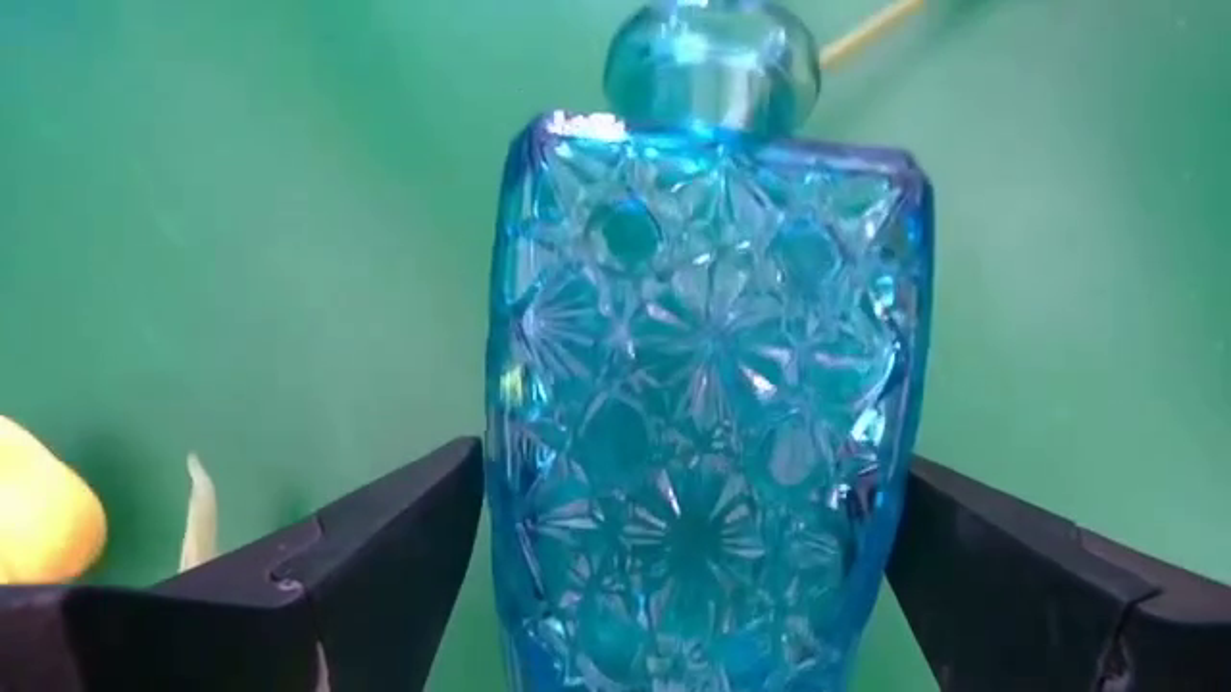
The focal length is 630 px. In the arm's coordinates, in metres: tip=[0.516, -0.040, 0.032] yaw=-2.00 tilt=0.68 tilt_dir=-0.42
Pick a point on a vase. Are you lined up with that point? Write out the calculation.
Vase: at (703, 385)
Going straight down, the gripper lands at: (678, 461)
Error right in the picture ≈ 0.003 m
Error up in the picture ≈ 0.008 m
Picture right, in the arm's axes = (cos(yaw), sin(yaw)) = (cos(-2.00), sin(-2.00)) = (-0.416, -0.909)
Picture up, in the arm's axes = (-sin(yaw), cos(yaw)) = (0.909, -0.416)
Move = error right × picture right + error up × picture up = 0.003 × (-0.416, -0.909) + 0.008 × (0.909, -0.416) = (0.006, -0.006) m
Target = tip + move = (0.516, -0.040) + (0.006, -0.006) = (0.522, -0.046) m
Length of the move = √(0.006² + (-0.006)²) = 0.008 m
Lined up (within 0.02 m)? 0.008 < 0.02, so yes
